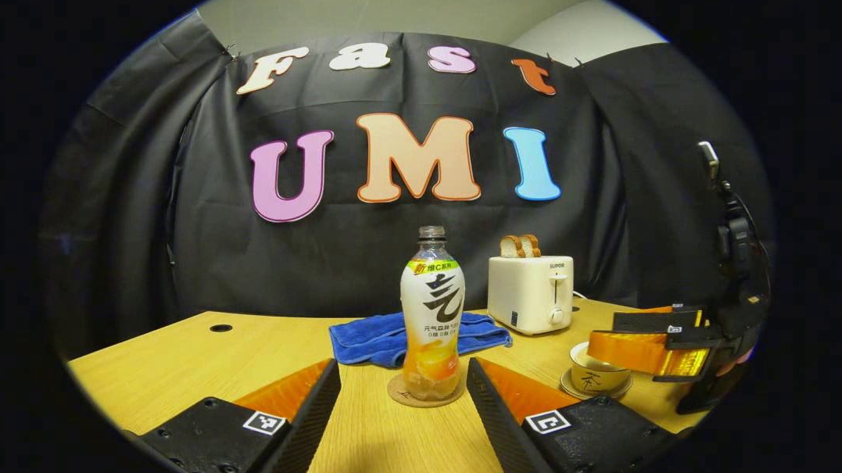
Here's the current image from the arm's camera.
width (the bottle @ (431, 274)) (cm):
5.3
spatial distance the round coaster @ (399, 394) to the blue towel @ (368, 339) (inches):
5.9
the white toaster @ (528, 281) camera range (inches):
15.5
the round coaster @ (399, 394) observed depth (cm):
24.0
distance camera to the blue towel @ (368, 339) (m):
0.380
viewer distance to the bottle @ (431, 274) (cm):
20.5
